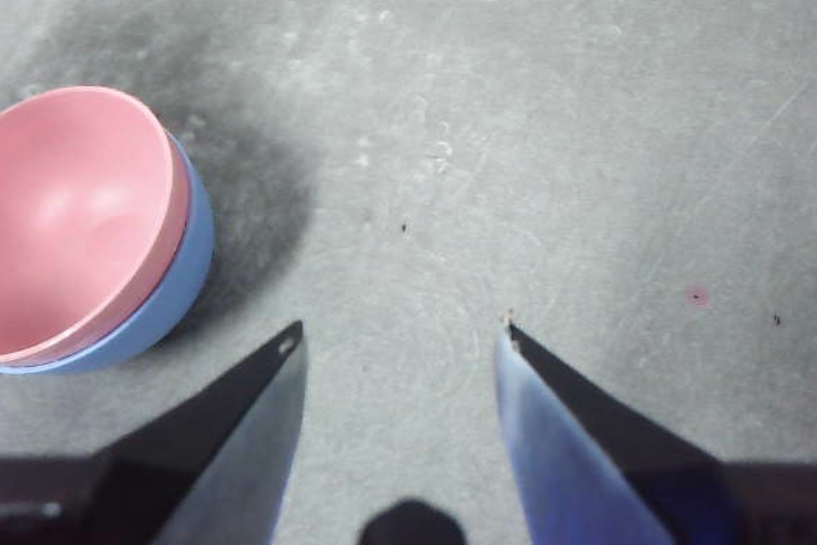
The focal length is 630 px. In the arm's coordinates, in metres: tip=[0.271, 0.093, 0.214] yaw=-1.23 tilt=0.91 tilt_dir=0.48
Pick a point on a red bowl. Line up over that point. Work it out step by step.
Red bowl: at (54, 218)
Where the gripper would land: (467, 481)
Error right in the picture ≈ -0.238 m
Error up in the picture ≈ 0.144 m
Picture right, in the arm's axes = (cos(yaw), sin(yaw)) = (cos(-1.23), sin(-1.23)) = (0.334, -0.942)
Picture up, in the arm's axes = (-sin(yaw), cos(yaw)) = (0.942, 0.334)
Move = error right × picture right + error up × picture up = -0.238 × (0.334, -0.942) + 0.144 × (0.942, 0.334) = (0.056, 0.272) m
New position = tip + move = (0.271, 0.093) + (0.056, 0.272) = (0.327, 0.365) m
Length of the move = √(0.056² + 0.272²) = 0.278 m
Lined up before moving (within 0.02 m)? 0.278 ≥ 0.02, so no
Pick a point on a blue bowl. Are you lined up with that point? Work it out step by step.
Blue bowl: at (167, 292)
Where the gripper would land: (467, 481)
Error right in the picture ≈ -0.131 m
Error up in the picture ≈ 0.072 m
Picture right, in the arm's axes = (cos(yaw), sin(yaw)) = (cos(-1.23), sin(-1.23)) = (0.334, -0.942)
Picture up, in the arm's axes = (-sin(yaw), cos(yaw)) = (0.942, 0.334)
Move = error right × picture right + error up × picture up = -0.131 × (0.334, -0.942) + 0.072 × (0.942, 0.334) = (0.024, 0.147) m
New position = tip + move = (0.271, 0.093) + (0.024, 0.147) = (0.295, 0.240) m
Length of the move = √(0.024² + 0.147²) = 0.149 m
Lined up (within 0.02 m)? 0.149 ≥ 0.02, so no
